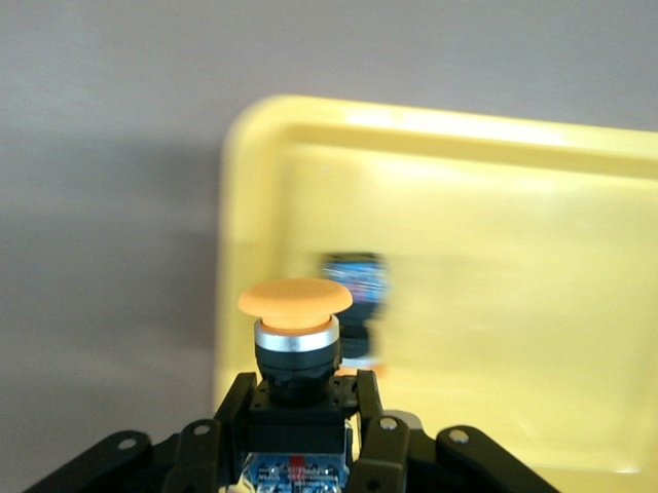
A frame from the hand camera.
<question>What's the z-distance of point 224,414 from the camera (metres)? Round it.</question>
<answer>0.13 m.</answer>
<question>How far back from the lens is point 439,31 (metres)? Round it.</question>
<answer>0.23 m.</answer>
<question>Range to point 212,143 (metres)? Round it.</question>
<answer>0.24 m.</answer>
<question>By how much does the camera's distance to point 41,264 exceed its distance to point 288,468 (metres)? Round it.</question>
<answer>0.13 m.</answer>
